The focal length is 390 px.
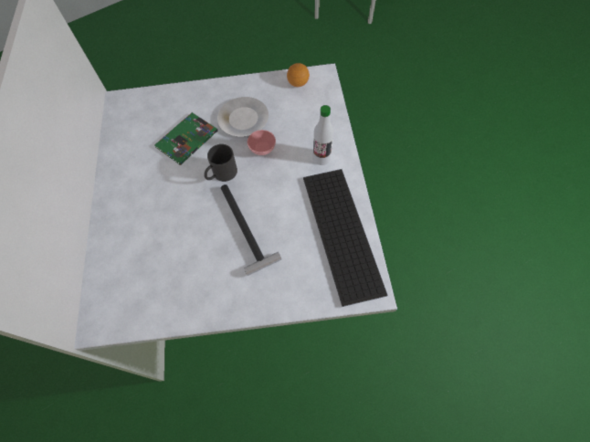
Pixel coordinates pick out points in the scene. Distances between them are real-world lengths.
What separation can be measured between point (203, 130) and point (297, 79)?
0.382 metres

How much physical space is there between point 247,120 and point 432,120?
4.692 ft

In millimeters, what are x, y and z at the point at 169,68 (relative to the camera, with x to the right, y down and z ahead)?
(-858, -1043, 2653)

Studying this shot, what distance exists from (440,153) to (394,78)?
0.627 m

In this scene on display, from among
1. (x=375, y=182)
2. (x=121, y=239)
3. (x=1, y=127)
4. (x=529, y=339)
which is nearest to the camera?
(x=1, y=127)

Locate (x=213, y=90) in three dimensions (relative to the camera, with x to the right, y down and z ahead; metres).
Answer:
(-0.309, -0.490, 1.473)

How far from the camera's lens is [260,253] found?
1.144m

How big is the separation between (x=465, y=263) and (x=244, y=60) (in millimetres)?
1887

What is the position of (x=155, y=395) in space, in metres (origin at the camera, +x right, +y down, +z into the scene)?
(-0.618, 0.775, 1.717)

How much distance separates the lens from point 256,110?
1416 mm

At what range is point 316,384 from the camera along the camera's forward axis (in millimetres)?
1736

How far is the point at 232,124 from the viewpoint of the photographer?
54.76 inches

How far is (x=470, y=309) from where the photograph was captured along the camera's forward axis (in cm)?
188.1

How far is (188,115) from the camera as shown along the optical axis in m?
1.404

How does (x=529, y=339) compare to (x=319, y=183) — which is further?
(x=529, y=339)

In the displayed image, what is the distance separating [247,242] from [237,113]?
1.701 feet

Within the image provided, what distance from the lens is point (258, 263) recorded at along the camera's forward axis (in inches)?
44.34

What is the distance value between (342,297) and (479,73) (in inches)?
84.39

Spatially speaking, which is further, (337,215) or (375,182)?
(375,182)

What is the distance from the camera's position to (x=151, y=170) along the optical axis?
1.312 meters

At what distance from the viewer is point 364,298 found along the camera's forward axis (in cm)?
109.0

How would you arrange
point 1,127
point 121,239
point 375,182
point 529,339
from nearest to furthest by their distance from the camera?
point 1,127
point 121,239
point 529,339
point 375,182
